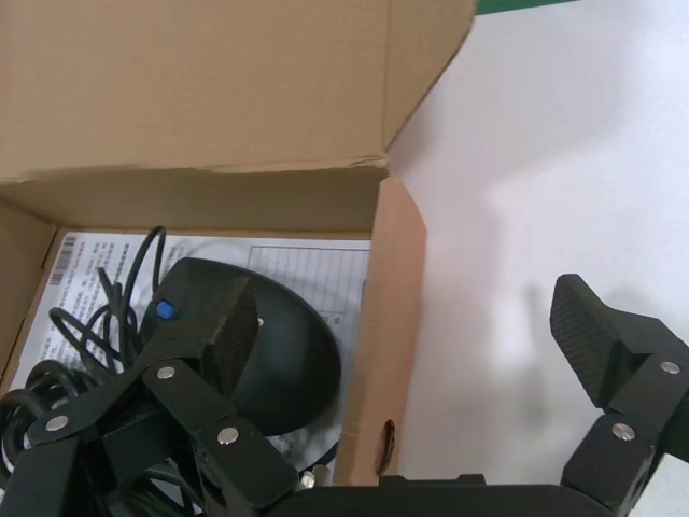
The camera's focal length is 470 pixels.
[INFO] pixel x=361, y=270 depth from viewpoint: 7.9 in.
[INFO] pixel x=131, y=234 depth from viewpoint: 10.1 in.
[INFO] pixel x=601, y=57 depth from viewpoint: 7.4 in.
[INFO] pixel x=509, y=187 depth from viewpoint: 7.4 in.
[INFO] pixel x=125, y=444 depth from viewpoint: 3.8 in.
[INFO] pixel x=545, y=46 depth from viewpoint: 7.8 in.
